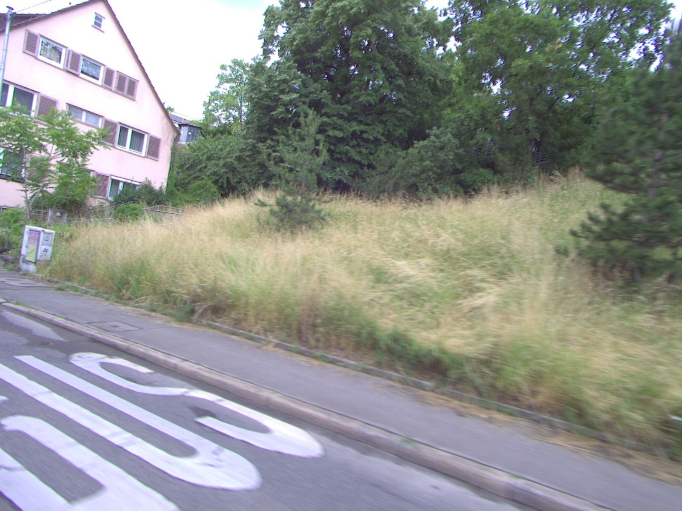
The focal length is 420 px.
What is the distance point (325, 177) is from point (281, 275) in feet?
52.8

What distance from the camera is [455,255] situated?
400 inches

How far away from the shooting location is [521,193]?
18003mm

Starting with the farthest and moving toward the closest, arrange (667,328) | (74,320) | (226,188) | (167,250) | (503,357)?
(226,188)
(167,250)
(74,320)
(667,328)
(503,357)

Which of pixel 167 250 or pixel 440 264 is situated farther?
pixel 167 250

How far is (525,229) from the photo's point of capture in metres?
10.9

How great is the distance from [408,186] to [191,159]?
2000cm

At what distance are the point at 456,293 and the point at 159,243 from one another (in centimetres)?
762

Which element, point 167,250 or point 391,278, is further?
point 167,250

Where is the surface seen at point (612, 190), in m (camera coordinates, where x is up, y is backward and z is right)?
(1.28, -8.51, 5.52)

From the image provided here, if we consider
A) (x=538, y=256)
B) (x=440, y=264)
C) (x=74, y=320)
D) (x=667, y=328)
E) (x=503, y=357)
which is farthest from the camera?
(x=440, y=264)

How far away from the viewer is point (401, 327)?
6.56m

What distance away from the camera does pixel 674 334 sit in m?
6.68

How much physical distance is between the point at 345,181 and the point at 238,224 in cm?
1134

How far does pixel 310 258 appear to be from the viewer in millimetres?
9612

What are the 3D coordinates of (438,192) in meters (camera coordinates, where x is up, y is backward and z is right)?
(3.13, -21.79, 5.07)

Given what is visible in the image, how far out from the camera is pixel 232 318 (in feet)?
25.7

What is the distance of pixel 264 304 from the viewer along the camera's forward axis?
770 centimetres

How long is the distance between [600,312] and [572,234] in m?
2.51

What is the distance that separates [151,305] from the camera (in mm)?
8930

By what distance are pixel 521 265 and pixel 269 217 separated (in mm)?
10505

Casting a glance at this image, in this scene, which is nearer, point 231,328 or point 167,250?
point 231,328

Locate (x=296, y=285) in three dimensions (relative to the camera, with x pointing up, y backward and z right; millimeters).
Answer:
(-513, -7400, -789)
